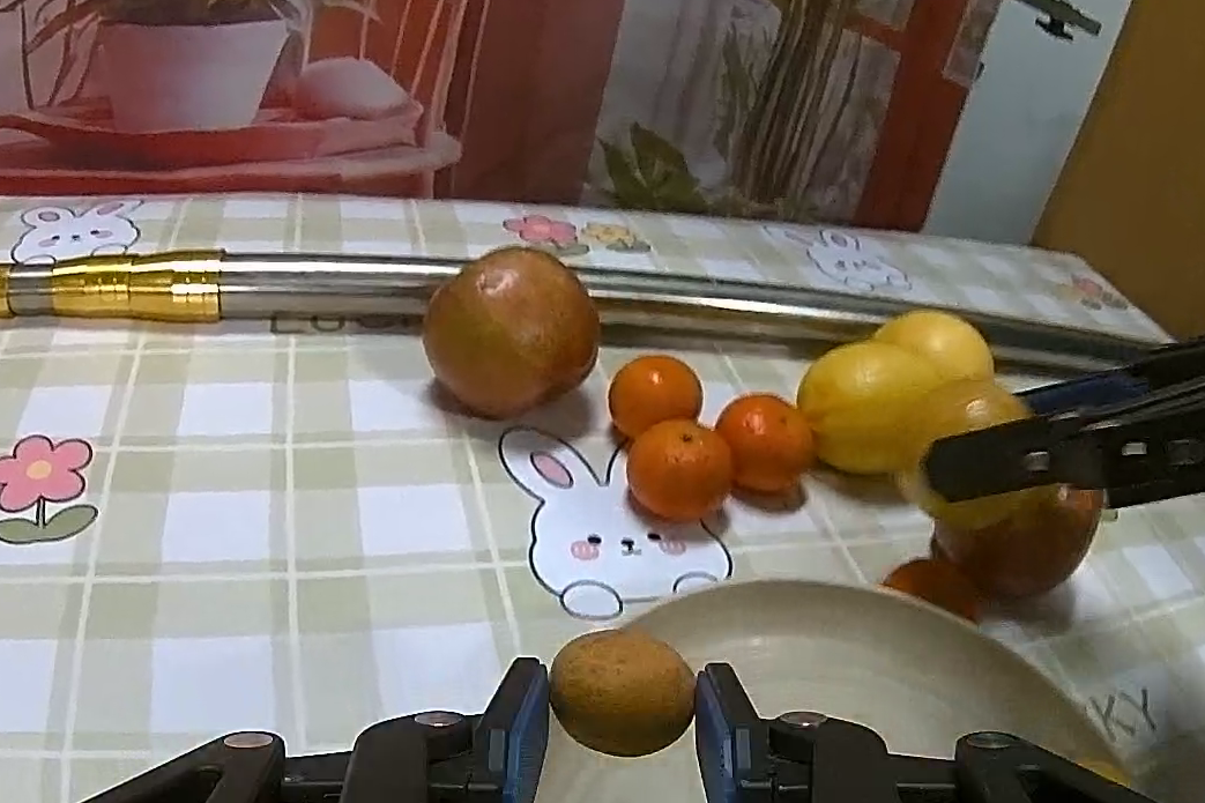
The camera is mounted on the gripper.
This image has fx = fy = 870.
Suppose a radar at the camera lens pinged once. Would the echo off the small brown fruit at (622, 689) arrive after the echo off the large brown round fruit at (513, 329)?
[A] yes
[B] no
Answer: B
Making a collage where they overlap and the real depth order is kept, which of the large brown round fruit at (513, 329) or the small brown fruit at (622, 689) goes behind?
[A] the large brown round fruit
[B] the small brown fruit
Answer: A
